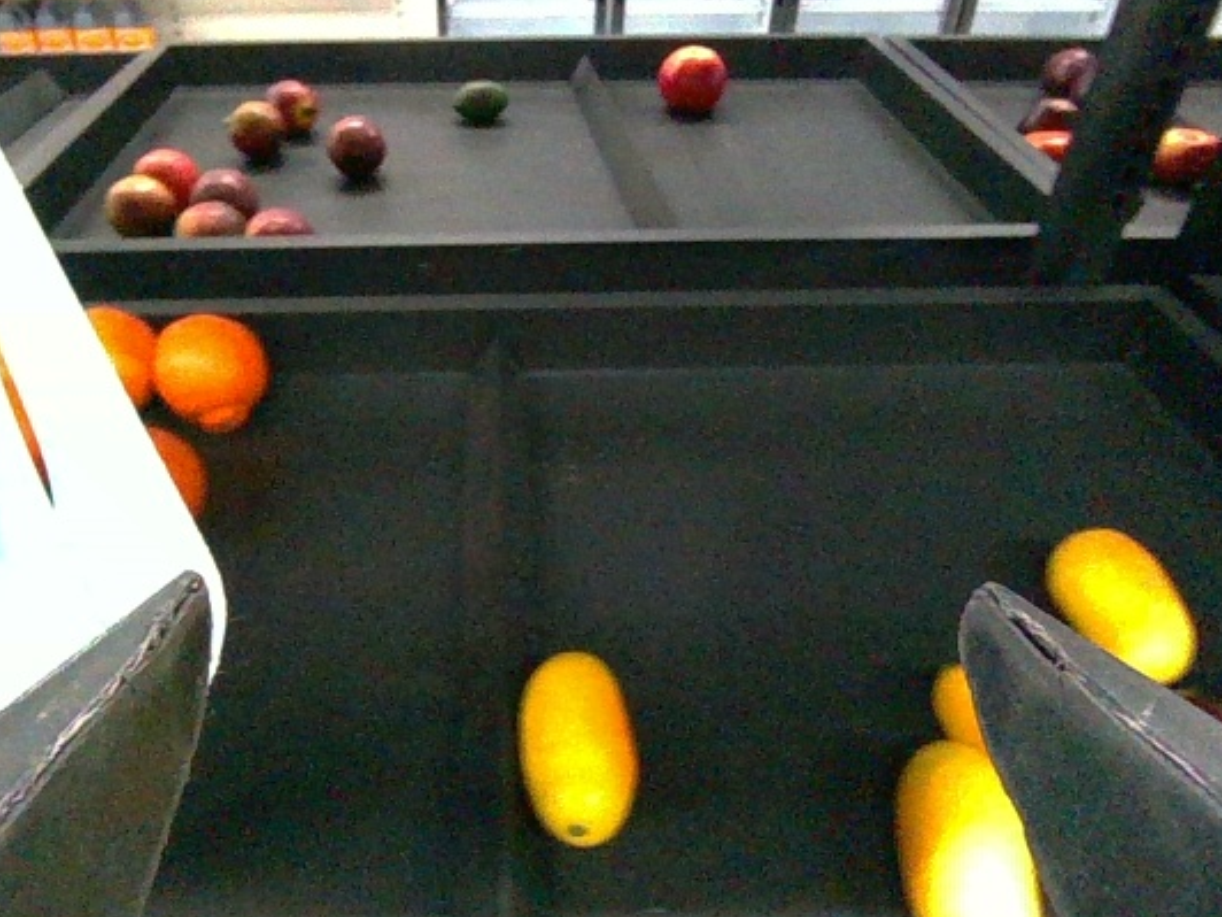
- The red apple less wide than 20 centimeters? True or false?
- True.
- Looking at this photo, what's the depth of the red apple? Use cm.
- Roughly 114.0 centimeters.
